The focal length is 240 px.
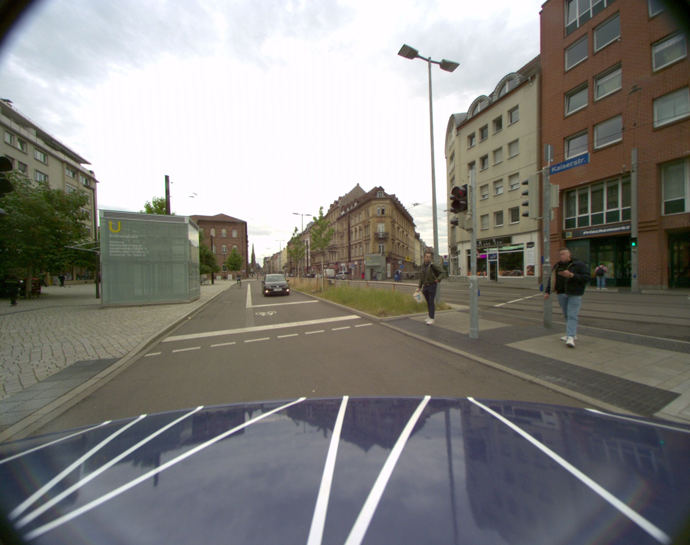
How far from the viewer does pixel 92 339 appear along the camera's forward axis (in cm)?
631

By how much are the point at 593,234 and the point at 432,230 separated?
54.7 ft

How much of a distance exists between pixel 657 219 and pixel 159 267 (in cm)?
2730

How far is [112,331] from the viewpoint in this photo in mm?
7206

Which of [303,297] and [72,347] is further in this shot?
[303,297]

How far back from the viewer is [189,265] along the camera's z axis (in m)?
12.5

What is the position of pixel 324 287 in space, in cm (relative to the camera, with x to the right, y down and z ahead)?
(-155, 89, 1740)

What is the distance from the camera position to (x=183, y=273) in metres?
12.0

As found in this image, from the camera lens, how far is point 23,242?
46.7 feet

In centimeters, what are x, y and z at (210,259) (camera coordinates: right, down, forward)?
(-1978, -222, 3533)

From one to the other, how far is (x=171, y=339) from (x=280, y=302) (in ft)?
23.2

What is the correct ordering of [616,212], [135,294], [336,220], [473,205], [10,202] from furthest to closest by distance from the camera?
[336,220]
[616,212]
[10,202]
[135,294]
[473,205]

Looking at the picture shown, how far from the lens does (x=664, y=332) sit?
5.72 m

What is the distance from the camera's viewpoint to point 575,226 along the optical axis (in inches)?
710

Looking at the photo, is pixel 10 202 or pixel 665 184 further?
pixel 665 184

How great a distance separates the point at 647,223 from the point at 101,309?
30.2 meters

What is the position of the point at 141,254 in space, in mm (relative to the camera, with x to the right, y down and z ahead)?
(-9590, -995, 11361)

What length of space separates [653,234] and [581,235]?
3502mm

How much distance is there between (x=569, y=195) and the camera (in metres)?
18.6

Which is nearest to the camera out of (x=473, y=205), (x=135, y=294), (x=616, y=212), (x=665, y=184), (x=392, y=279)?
(x=473, y=205)

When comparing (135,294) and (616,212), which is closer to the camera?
(135,294)

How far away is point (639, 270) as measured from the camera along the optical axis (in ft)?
48.4

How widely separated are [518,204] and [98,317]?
93.1 feet
